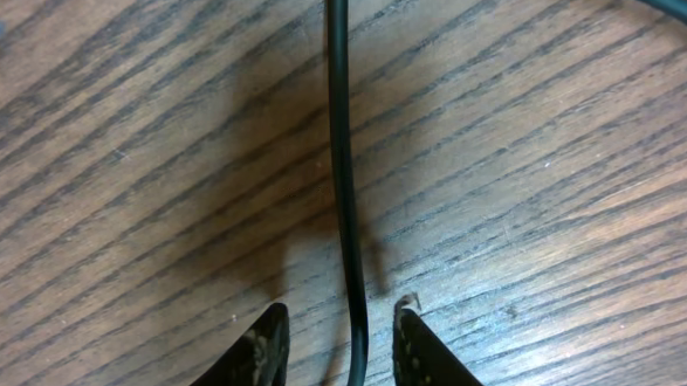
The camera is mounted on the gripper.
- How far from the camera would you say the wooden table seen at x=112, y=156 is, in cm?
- Around 9.3 cm.
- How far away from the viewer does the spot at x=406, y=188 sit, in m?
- I'd say 0.097 m.
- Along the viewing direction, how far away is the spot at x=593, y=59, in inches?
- Approximately 3.5 in.
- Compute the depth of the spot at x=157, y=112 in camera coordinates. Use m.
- That's 0.091 m.
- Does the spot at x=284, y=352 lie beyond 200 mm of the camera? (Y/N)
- N
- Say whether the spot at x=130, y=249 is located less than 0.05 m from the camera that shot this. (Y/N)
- N
